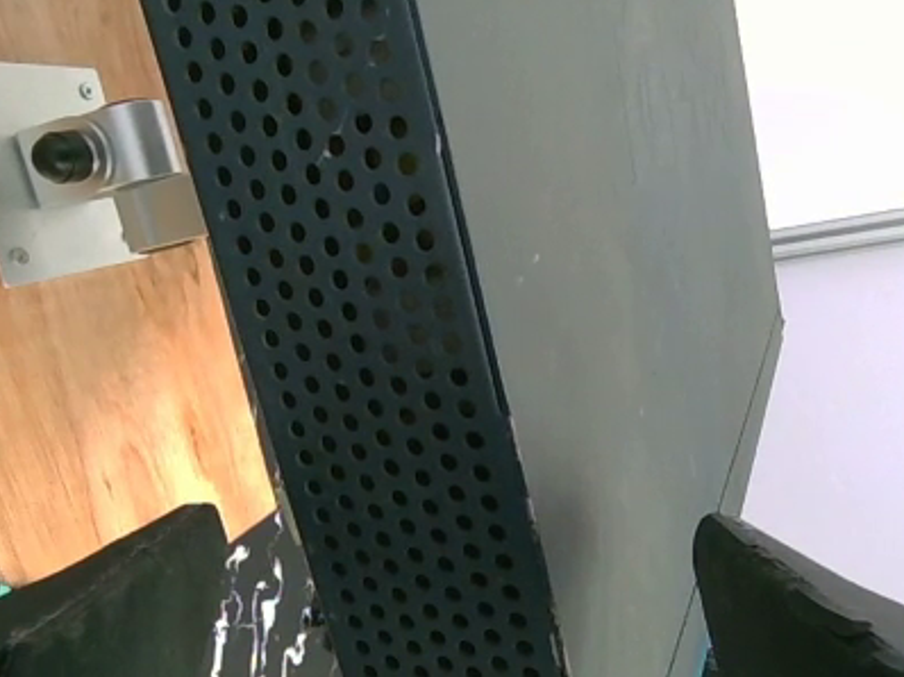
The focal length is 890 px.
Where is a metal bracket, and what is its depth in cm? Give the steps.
Location: (85, 191)
Endpoints: (41, 66), (106, 264)
Size in pixels = sqrt((106 - 41)^2 + (264 - 66)^2) = 208 px
Actual size ≈ 9.9 cm
Depth = focal length * actual size / size in pixels = 890 * 9.9 / 208 = 42.4 cm
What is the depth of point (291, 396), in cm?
14.1
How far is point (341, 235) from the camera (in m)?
0.12
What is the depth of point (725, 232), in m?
0.35
